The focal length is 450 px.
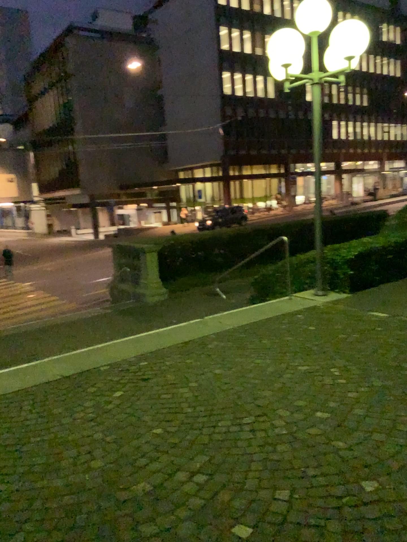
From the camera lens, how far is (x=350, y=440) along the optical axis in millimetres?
2893

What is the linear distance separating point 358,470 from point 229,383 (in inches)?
59.7

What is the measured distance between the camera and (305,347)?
4727 mm

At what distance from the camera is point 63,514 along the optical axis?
2.37 m

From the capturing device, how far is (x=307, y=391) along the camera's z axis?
12.0ft

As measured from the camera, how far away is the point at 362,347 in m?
4.57

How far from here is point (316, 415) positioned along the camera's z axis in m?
3.25

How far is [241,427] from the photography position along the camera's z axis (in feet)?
10.3

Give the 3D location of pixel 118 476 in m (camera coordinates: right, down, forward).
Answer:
(-0.50, 1.25, 2.67)

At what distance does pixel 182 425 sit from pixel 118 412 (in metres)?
0.58

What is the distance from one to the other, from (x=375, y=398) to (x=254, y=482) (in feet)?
4.58

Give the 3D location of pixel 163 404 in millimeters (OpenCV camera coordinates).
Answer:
(-314, 1112, 3604)

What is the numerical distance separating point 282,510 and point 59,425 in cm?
182

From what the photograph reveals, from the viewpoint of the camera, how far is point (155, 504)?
2.40m

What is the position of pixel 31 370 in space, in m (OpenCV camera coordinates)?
(-1.73, 1.07, 4.59)

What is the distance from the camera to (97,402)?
3.74 m
